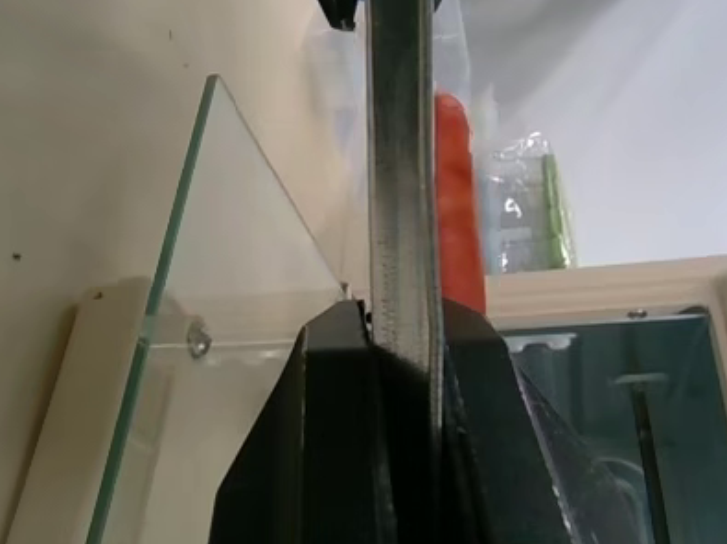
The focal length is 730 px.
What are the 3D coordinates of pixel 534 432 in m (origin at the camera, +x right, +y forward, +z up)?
(0.015, 0.064, -0.014)

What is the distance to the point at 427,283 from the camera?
69 mm

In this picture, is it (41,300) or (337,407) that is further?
(41,300)

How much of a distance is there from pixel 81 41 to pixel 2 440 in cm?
12.5

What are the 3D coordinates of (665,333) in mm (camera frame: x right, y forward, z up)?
(130, 314, -26)

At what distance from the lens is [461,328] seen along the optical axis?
0.076 m

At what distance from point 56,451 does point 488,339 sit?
0.150 m

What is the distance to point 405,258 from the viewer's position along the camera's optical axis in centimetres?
6.9

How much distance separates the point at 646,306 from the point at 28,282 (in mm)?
243

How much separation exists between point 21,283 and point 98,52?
8.8 cm

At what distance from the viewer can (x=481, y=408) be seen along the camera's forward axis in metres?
0.066

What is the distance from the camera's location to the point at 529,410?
66 mm

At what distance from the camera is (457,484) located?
6.2 centimetres

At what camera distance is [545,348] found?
340 millimetres

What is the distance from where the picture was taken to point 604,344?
329 mm

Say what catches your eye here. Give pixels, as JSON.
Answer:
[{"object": "lowered glass door", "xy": [247, 230]}]
